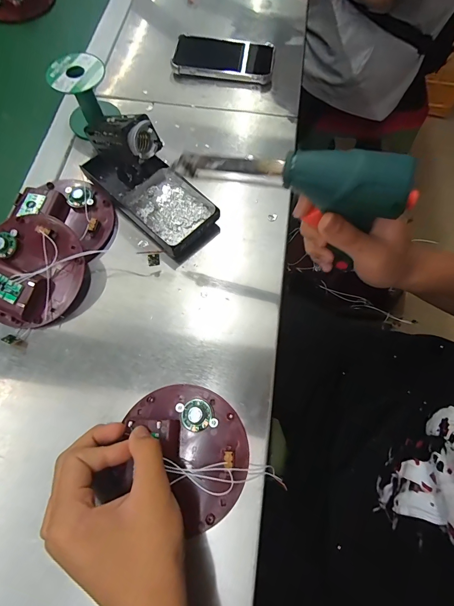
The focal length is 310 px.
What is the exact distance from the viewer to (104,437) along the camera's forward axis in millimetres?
263

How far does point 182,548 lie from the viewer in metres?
0.210

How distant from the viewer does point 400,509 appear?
25.6 cm

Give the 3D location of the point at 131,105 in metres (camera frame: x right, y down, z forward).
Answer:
(-0.140, -0.287, 0.453)

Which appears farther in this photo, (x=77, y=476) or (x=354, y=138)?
(x=354, y=138)

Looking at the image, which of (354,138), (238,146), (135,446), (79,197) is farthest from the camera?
(354,138)

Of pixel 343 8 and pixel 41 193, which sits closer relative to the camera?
pixel 41 193

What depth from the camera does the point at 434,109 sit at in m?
1.432

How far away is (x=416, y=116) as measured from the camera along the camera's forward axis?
0.835 meters

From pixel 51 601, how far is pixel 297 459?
0.357 metres

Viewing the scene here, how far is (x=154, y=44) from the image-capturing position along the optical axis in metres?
0.507

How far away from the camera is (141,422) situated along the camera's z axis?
10.98 inches

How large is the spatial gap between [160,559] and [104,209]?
1.141 ft

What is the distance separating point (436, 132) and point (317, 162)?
66.16 inches

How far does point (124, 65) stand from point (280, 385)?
58.1 centimetres

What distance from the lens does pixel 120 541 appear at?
7.87 inches

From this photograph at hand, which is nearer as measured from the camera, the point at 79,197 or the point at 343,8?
the point at 79,197

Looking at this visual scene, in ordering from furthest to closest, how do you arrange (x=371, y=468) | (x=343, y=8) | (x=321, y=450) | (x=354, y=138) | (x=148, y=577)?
(x=354, y=138)
(x=343, y=8)
(x=321, y=450)
(x=371, y=468)
(x=148, y=577)

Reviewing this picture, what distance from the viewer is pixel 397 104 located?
2.544 ft

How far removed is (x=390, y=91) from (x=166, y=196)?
70.1cm

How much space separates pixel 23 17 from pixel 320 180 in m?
0.641

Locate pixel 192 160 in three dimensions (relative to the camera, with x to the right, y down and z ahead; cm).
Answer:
(-2.8, -11.5, 25.0)

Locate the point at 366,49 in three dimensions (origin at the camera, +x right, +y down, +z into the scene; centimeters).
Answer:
(29.1, -53.1, 65.1)
